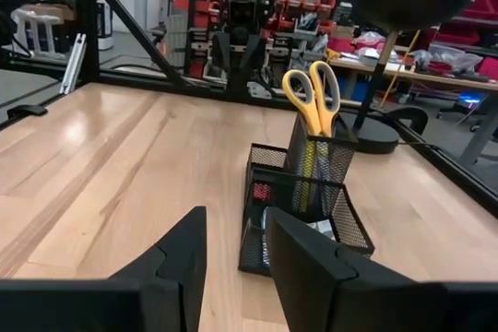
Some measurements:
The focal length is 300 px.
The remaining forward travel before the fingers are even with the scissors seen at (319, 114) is 22.2 cm.
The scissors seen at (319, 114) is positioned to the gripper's right.
